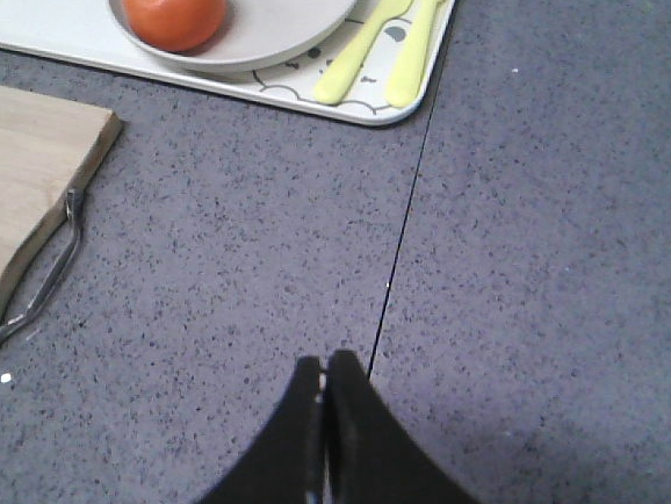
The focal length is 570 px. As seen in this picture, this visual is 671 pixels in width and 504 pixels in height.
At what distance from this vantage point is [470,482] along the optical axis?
0.280 metres

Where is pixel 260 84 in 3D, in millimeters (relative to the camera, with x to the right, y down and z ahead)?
(-54, -120, 407)

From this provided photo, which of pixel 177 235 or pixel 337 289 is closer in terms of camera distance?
pixel 337 289

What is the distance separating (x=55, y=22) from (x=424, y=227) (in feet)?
1.103

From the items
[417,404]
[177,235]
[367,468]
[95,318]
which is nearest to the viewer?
[367,468]

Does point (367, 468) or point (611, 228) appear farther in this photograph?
point (611, 228)

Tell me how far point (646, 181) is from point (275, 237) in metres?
0.231

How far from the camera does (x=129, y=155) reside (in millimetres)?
385

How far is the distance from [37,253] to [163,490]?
166mm

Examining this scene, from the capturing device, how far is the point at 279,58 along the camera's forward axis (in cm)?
39.4

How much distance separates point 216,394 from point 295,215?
0.118 metres

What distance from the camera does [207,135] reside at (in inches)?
15.41

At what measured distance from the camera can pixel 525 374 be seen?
30.4 centimetres

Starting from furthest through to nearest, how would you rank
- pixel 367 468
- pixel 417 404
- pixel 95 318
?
pixel 95 318 → pixel 417 404 → pixel 367 468

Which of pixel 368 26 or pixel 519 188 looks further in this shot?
pixel 368 26

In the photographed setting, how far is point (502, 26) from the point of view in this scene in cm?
43.0

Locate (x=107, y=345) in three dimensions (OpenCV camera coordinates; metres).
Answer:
(-0.128, 0.052, 0.320)

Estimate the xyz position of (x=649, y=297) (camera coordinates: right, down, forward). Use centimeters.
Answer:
(17.3, 2.5, 32.2)

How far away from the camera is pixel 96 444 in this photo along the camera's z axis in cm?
29.5

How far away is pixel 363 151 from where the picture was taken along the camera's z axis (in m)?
0.379

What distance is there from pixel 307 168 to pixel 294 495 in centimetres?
31.7

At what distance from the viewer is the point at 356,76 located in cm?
40.4

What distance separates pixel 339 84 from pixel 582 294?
0.207 meters
